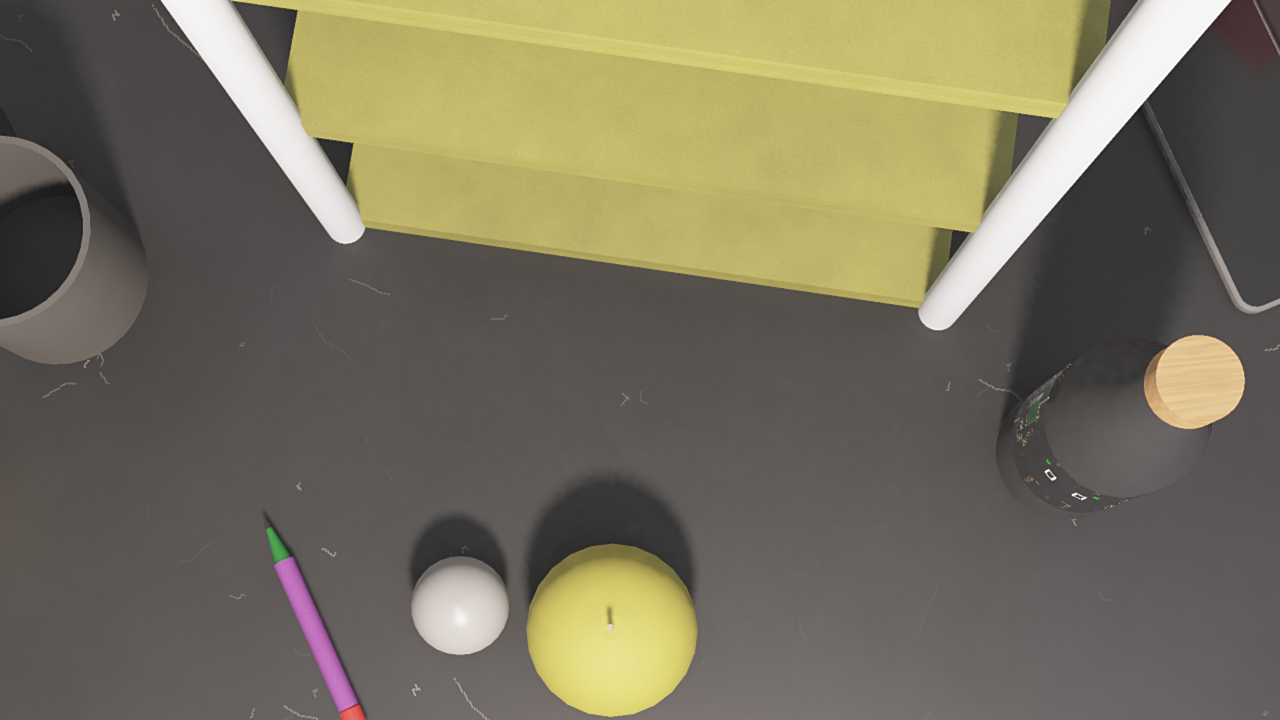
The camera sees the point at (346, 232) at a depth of 90.7 cm.
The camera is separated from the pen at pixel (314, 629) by 89.0 cm.
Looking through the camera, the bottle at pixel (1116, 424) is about 73.9 cm away.
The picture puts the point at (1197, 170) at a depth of 92.2 cm.
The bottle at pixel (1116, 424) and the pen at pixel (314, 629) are 36.6 cm apart.
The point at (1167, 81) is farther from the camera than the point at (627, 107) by 17.2 cm.
